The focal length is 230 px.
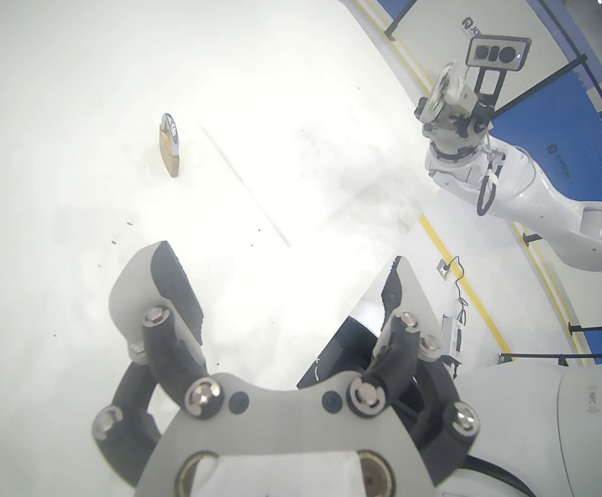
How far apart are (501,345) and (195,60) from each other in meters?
2.57

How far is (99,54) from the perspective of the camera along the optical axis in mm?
248

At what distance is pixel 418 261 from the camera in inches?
57.75

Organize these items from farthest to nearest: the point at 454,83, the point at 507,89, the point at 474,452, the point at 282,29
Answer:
1. the point at 507,89
2. the point at 282,29
3. the point at 474,452
4. the point at 454,83

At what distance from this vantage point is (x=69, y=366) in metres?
0.18

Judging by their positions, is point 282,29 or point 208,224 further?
point 282,29

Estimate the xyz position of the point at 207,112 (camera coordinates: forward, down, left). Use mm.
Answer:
(299, -185, 115)

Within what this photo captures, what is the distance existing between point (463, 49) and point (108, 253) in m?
3.21

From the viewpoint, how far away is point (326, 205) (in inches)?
14.12

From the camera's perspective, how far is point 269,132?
1.114 feet

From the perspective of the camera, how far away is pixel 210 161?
284 millimetres

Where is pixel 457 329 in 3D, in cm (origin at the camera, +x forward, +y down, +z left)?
(136.2, 50.8, -103.5)

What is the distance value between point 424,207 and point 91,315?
0.61m

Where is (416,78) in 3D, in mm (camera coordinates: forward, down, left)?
(2406, -1909, -1403)

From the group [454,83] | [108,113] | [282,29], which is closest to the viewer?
[454,83]

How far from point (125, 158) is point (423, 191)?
1.911 feet

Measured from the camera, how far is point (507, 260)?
7.143 feet

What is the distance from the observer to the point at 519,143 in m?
2.09

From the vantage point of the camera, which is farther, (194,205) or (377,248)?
(377,248)

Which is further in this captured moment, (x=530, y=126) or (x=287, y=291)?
(x=530, y=126)

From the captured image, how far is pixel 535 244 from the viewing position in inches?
99.73

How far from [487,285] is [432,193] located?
6.204 feet

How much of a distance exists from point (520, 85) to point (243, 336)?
3134 mm
